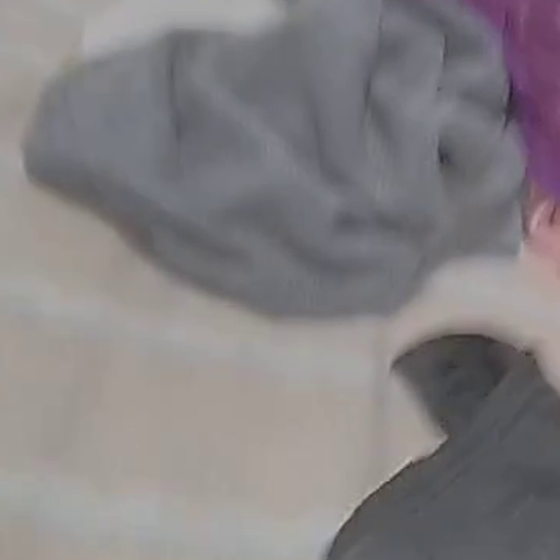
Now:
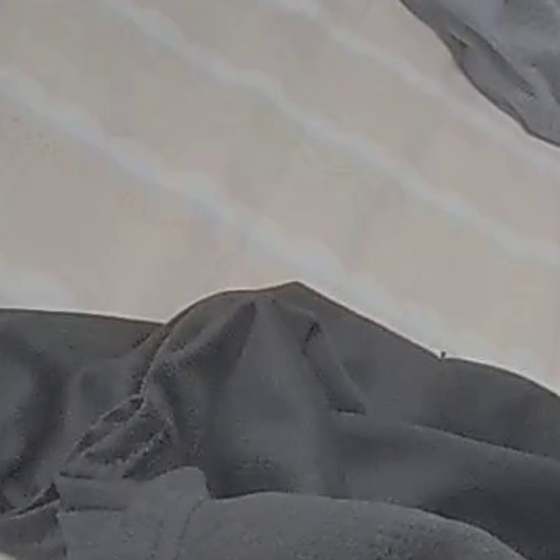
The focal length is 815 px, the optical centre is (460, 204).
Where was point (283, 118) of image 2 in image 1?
out of view
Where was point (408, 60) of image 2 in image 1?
[43, 276]
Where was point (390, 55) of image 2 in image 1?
[12, 279]
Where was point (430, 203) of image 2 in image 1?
[98, 528]
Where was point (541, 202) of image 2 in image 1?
[311, 432]
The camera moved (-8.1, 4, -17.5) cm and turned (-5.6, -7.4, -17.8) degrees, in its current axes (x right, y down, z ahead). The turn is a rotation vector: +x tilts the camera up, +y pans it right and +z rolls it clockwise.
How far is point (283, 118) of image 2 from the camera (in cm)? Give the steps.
Same point in image 1: out of view, so can't triangulate
Estimated depth ≈ 38.2 cm
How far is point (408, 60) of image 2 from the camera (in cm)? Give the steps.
Same point in image 1: (43, 276)
Lens distortion: too large to triangulate
Estimated depth ≈ 46.7 cm
